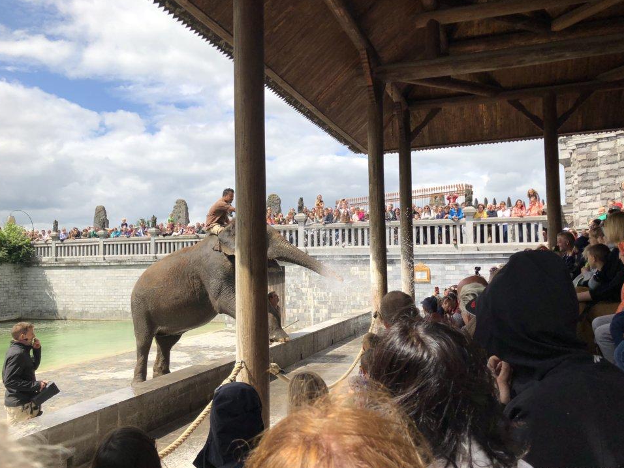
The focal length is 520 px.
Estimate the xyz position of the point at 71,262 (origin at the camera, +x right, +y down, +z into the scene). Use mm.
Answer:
(-13986, 1632, 30470)

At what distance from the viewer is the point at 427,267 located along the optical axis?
17.6m

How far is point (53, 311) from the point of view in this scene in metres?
31.4

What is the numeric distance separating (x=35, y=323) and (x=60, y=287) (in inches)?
99.0

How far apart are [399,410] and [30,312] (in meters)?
35.5

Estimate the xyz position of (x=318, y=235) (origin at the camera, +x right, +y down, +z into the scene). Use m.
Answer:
(0.27, 0.05, 20.61)

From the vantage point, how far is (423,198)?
39.5 meters

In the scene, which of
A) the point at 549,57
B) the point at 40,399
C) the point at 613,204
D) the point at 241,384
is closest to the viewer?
the point at 241,384

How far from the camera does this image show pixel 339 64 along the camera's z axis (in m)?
7.88

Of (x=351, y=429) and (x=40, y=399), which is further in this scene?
(x=40, y=399)

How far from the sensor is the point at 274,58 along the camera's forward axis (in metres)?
6.49

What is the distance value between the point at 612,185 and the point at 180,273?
1858 centimetres

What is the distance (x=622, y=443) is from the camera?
1264mm

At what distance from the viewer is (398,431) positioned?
83 centimetres

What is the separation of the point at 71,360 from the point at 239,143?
52.2 feet

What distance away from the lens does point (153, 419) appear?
5248 mm

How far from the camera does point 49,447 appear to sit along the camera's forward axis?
1.11 metres

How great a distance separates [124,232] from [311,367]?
82.1 feet

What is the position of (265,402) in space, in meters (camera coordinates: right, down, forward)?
(-0.39, 1.42, 4.40)

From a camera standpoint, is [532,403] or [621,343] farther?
[621,343]

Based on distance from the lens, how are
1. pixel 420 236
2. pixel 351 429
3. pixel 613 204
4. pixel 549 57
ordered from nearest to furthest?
1. pixel 351 429
2. pixel 549 57
3. pixel 613 204
4. pixel 420 236

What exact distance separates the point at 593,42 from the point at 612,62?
11.1 ft

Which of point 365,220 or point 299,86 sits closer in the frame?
point 299,86
